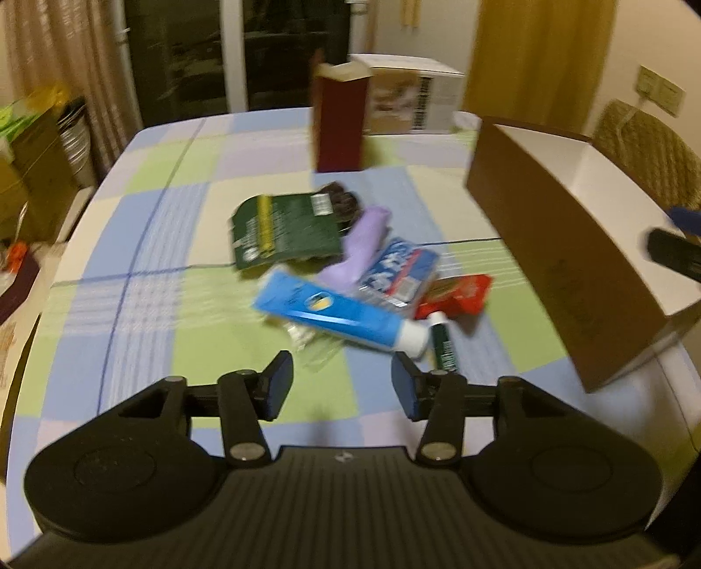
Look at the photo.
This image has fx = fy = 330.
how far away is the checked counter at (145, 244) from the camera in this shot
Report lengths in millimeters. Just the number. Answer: 343
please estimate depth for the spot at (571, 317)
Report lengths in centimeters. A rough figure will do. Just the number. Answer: 26
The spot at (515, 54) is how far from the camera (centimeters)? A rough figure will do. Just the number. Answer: 60
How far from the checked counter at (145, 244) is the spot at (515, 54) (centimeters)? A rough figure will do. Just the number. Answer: 90
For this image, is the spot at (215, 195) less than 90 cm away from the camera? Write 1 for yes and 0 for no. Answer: 1
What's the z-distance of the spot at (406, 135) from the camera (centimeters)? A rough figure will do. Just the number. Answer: 57
